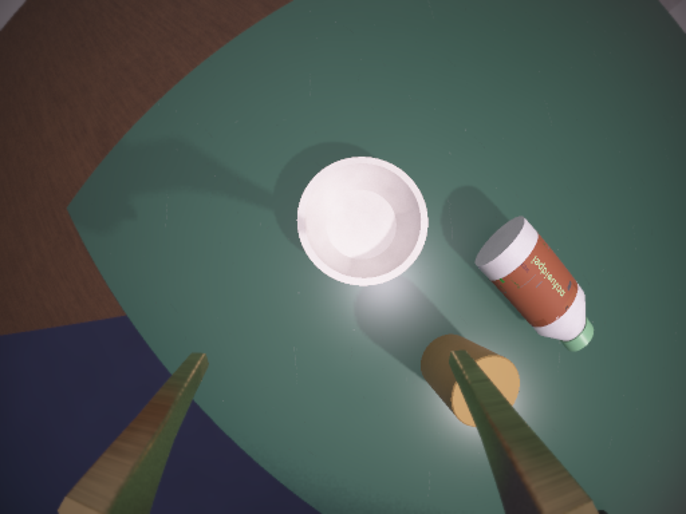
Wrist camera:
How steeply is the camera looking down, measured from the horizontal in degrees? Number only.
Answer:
87
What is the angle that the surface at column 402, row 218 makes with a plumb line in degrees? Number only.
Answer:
37
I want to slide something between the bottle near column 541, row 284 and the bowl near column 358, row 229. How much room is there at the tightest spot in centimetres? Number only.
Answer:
4.5
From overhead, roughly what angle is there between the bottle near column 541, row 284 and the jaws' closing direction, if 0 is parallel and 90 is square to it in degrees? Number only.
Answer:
44
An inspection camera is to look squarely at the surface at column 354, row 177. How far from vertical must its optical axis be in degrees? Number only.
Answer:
56
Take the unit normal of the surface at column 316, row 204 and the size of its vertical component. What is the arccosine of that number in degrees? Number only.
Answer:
57
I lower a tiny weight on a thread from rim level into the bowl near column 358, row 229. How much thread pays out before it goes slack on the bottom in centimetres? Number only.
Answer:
2.1
